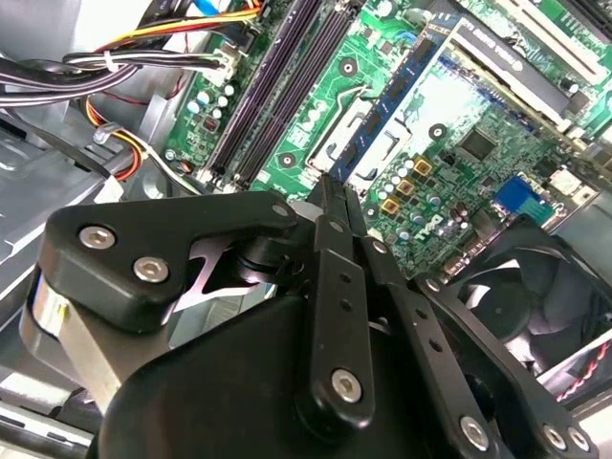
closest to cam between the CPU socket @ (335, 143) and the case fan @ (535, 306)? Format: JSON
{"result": "case fan"}

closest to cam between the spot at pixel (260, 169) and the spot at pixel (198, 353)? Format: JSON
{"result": "spot at pixel (198, 353)"}

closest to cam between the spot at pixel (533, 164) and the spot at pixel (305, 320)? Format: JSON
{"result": "spot at pixel (305, 320)"}

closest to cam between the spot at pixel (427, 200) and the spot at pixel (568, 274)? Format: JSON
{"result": "spot at pixel (568, 274)"}

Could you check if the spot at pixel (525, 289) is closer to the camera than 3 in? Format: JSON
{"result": false}

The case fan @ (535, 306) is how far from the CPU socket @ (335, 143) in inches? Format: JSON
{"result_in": 6.1}

